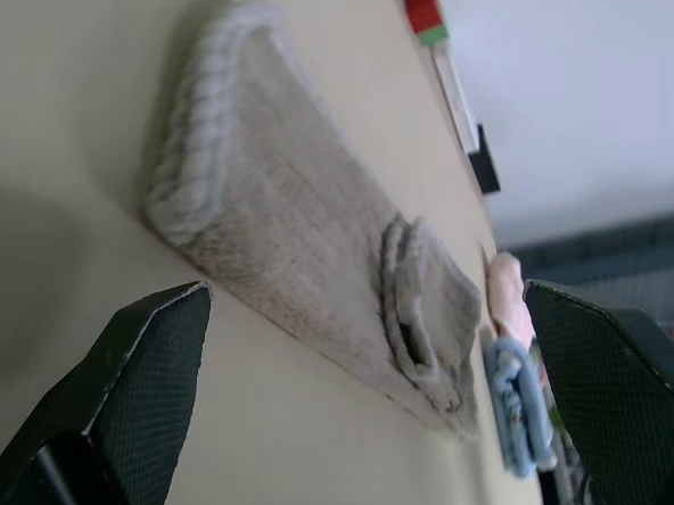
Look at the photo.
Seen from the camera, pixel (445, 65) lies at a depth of 27.9 inches.
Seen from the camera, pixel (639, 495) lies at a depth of 2.6 inches.
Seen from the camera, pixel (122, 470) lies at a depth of 2.4 inches.
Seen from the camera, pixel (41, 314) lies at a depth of 3.0 inches.
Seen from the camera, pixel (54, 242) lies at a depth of 3.3 inches.
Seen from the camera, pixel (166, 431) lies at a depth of 2.9 inches.
